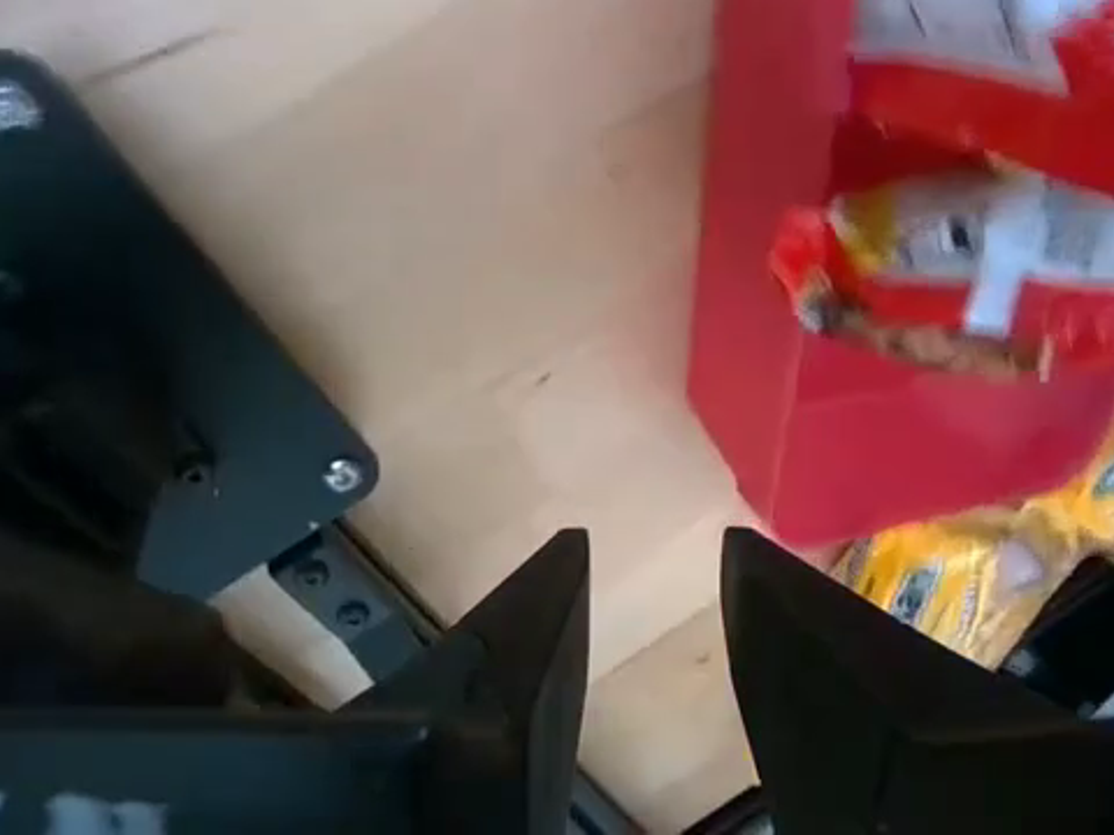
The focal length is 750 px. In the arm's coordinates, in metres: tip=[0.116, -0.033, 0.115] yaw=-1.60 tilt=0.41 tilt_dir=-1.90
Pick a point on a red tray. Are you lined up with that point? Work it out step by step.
Red tray: pixel (762, 395)
Going straight down, the gripper lands at: (449, 306)
Error right in the image ~ 0.071 m
Error up in the image ~ -0.017 m
Image right, in the arm's axes = (cos(yaw), sin(yaw)) = (cos(-1.60), sin(-1.60)) = (-0.029, -1.000)
Image up, in the arm's axes = (-sin(yaw), cos(yaw)) = (1.000, -0.029)
Move = error right * image right + error up * image up = 0.071 * (-0.029, -1.000) + (-0.017) * (1.000, -0.029) = (-0.019, -0.071) m
Goal = tip + move = (0.116, -0.033) + (-0.019, -0.071) = (0.097, -0.104) m
Distance to move = sqrt((-0.019)**2 + (-0.071)**2) = 0.073 m
Lined up (within 0.02 m)? 0.073 >= 0.02, so no
